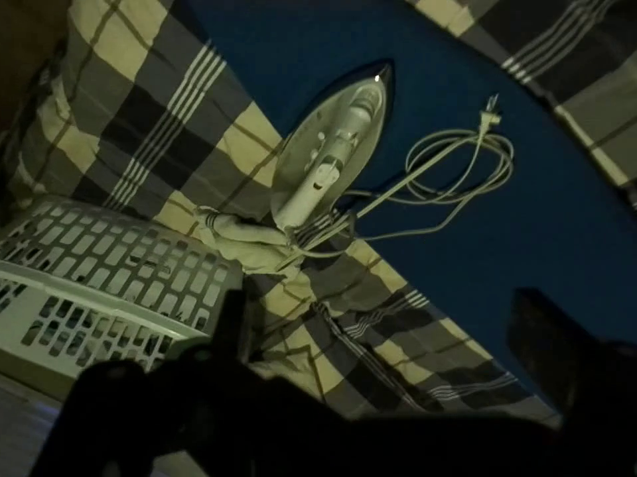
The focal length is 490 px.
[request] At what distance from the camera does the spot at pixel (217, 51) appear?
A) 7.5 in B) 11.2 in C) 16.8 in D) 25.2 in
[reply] D
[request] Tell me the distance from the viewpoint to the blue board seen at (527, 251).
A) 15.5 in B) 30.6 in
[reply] B
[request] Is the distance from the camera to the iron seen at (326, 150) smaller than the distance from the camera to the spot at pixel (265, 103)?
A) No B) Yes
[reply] B
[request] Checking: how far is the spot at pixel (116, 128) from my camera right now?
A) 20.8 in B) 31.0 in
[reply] B
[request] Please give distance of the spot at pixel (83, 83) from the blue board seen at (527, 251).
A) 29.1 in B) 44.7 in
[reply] A
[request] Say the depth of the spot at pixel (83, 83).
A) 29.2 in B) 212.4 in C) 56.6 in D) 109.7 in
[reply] A
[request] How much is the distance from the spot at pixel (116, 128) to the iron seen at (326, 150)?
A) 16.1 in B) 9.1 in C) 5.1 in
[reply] A
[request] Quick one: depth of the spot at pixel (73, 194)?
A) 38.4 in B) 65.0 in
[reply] A
